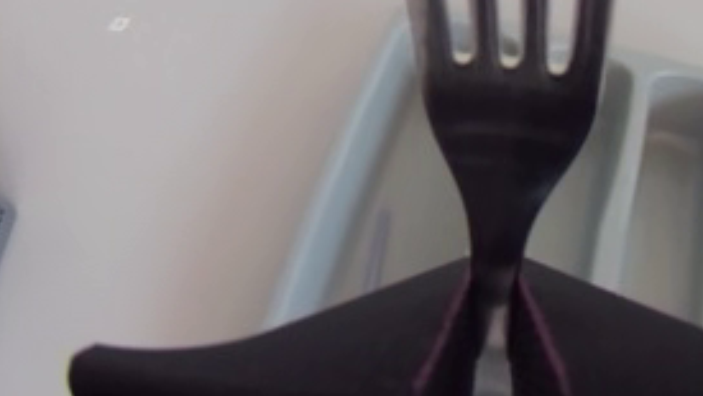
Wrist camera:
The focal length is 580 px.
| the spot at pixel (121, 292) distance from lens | 34.9 cm |
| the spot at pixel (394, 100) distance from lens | 35.6 cm |
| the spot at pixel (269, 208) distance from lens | 36.0 cm |
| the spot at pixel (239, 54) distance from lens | 42.6 cm |
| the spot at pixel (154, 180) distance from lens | 38.4 cm |
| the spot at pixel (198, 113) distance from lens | 40.6 cm |
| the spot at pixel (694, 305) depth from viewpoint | 26.8 cm |
